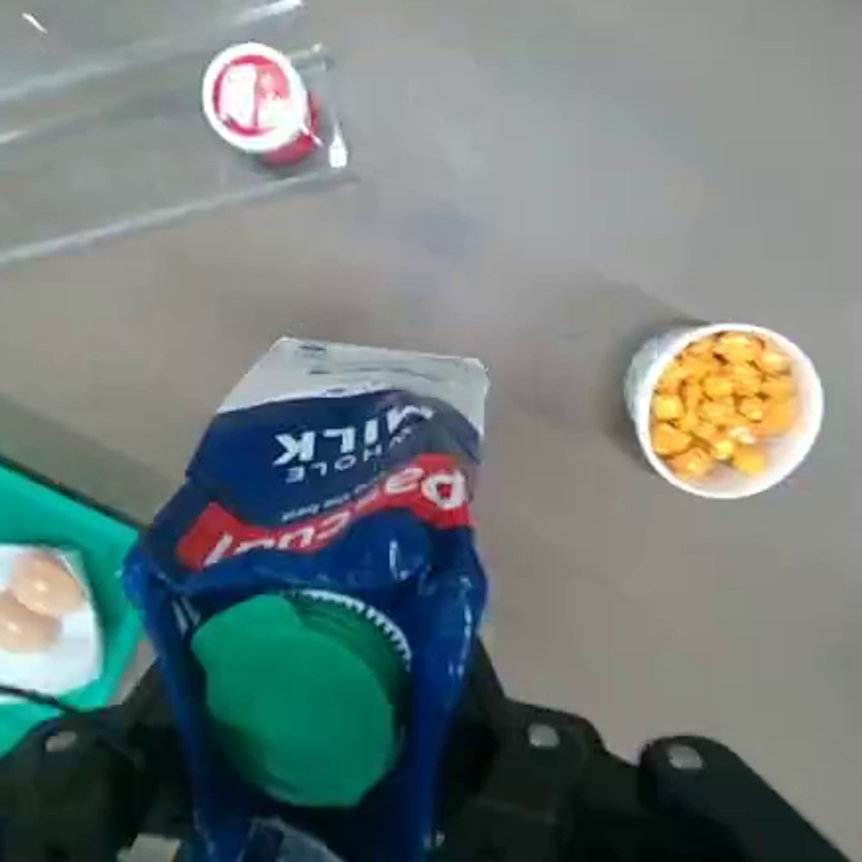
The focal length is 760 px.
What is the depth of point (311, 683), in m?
0.099
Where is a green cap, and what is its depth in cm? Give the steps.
Pixel: (306, 674)
Edges: (207, 699), (400, 699)
Apparent size = 400 − 207 = 193 px
Physical size ≈ 2.7 cm
Distance from the camera = focal length × physical size ÷ apparent size = 760 × 2.7 ÷ 193 = 10.6 cm
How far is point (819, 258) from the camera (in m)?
0.529
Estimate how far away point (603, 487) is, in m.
0.575
